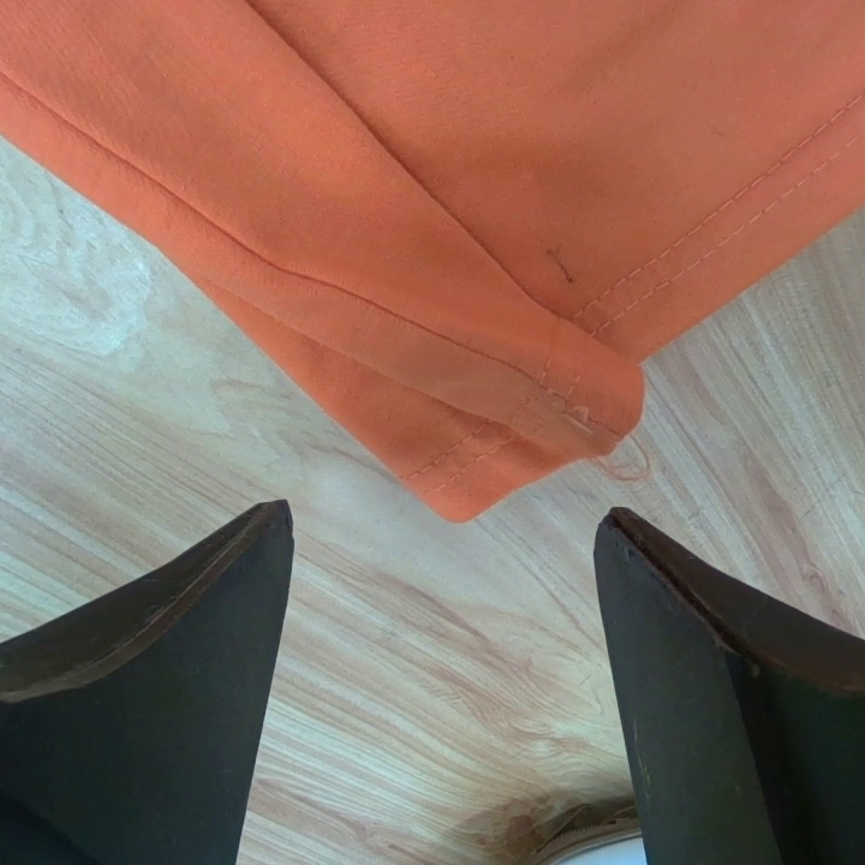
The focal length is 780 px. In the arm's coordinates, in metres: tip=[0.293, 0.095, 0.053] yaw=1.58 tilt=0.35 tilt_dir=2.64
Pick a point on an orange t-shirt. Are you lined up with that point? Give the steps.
Orange t-shirt: pixel (466, 188)
Going straight down, the gripper lands at: (415, 429)
Error right in the image ≈ 0.012 m
Error up in the image ≈ 0.052 m
Image right, in the arm's axes = (cos(yaw), sin(yaw)) = (cos(1.58), sin(1.58)) = (-0.009, 1.000)
Image up, in the arm's axes = (-sin(yaw), cos(yaw)) = (-1.000, -0.009)
Move = error right × image right + error up × image up = 0.012 × (-0.009, 1.000) + 0.052 × (-1.000, -0.009) = (-0.052, 0.012) m
New position = tip + move = (0.293, 0.095) + (-0.052, 0.012) = (0.241, 0.107) m
Length of the move = √((-0.052)² + 0.012²) = 0.053 m
Lined up (within 0.02 m)? 0.053 ≥ 0.02, so no
